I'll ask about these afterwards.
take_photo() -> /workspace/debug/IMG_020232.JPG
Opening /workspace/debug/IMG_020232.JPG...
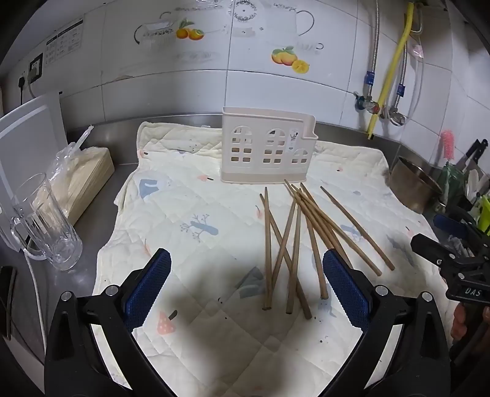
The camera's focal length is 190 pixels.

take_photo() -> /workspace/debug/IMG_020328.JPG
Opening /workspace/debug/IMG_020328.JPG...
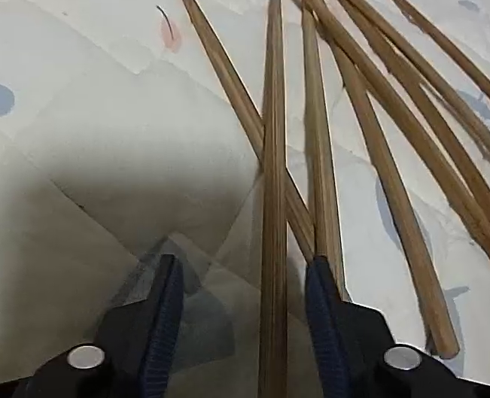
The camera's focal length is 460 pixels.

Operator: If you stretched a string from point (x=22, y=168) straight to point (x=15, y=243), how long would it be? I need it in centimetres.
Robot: 2.8 centimetres
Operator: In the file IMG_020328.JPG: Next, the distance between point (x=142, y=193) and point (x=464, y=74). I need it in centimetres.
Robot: 20.7 centimetres
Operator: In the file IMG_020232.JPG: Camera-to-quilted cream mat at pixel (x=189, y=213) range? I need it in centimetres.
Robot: 30.0 centimetres
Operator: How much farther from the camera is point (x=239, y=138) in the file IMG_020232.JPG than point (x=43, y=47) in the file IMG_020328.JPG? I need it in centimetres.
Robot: 15.2 centimetres
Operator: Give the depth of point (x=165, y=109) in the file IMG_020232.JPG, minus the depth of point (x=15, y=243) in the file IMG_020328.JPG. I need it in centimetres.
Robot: 26.9 centimetres
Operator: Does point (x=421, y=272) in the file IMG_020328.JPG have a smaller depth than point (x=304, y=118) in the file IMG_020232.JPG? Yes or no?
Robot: Yes
